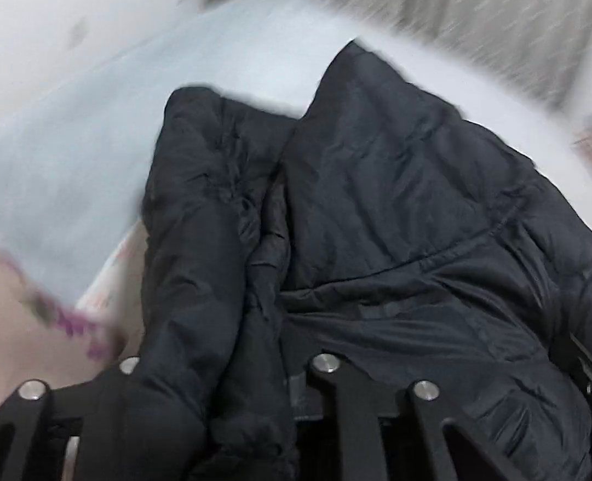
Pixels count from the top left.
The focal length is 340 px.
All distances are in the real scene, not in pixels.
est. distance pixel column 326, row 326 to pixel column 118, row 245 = 12 centimeters.
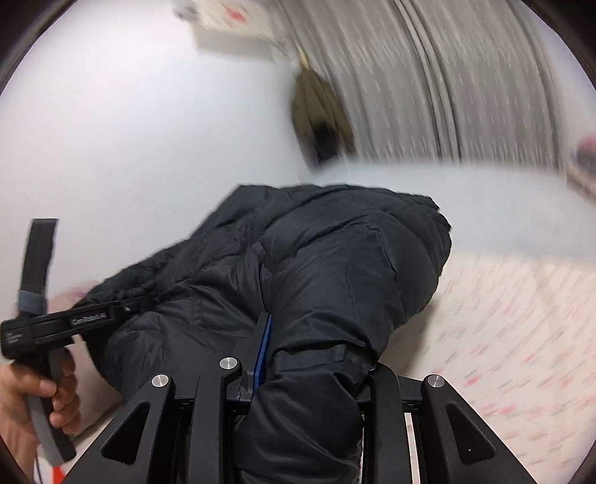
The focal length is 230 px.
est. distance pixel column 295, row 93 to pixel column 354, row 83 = 57 centimeters.
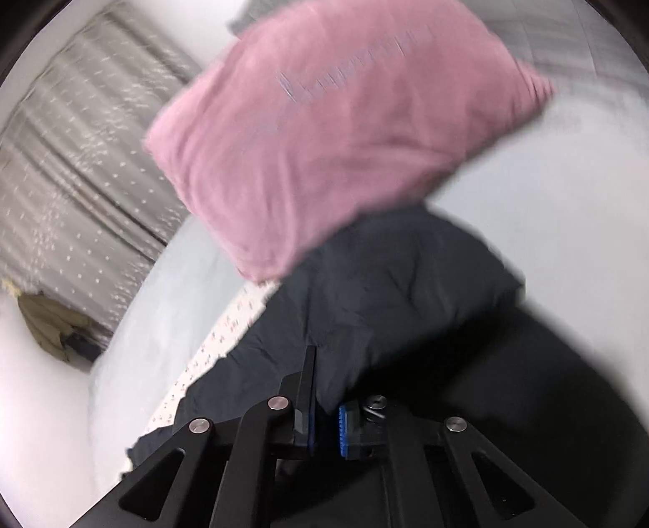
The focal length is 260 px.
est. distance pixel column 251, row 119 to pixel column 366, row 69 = 15 centimeters.
